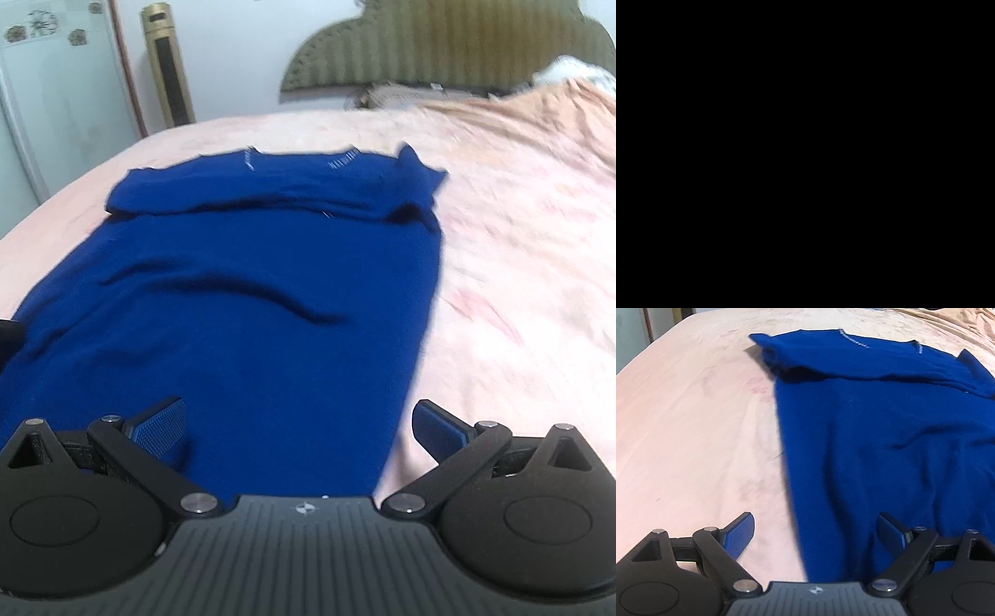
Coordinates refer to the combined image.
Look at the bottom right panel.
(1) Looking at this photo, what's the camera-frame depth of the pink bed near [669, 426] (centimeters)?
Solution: 23.7 cm
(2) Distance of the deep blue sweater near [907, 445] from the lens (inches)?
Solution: 8.4 in
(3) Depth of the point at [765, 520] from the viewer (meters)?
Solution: 0.169 m
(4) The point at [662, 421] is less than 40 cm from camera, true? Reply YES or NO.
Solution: YES
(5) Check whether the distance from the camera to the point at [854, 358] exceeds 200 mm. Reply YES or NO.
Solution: YES
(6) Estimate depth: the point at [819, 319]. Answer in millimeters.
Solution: 525 mm
